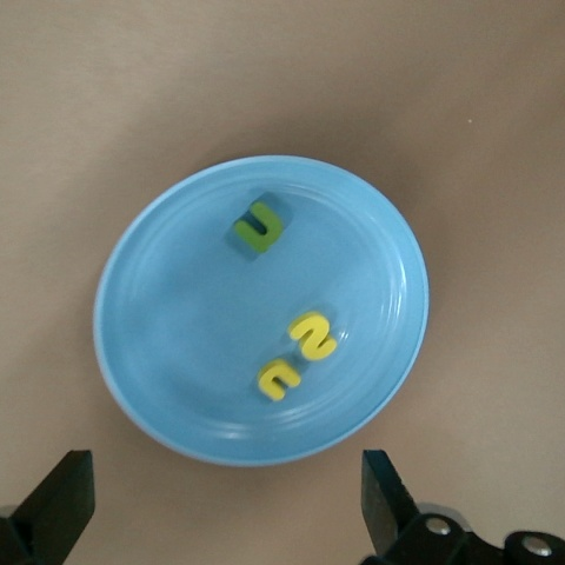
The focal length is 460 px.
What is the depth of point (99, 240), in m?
0.258
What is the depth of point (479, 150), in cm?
28.1
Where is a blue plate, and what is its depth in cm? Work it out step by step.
Position in the image: (184, 318)
Edges: (94, 310), (427, 310)
Apparent size = 427 − 94 = 333 px
Actual size ≈ 19.5 cm
Depth = focal length × actual size / apparent size = 460 × 19.5 / 333 = 26.9 cm
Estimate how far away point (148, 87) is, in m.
0.237
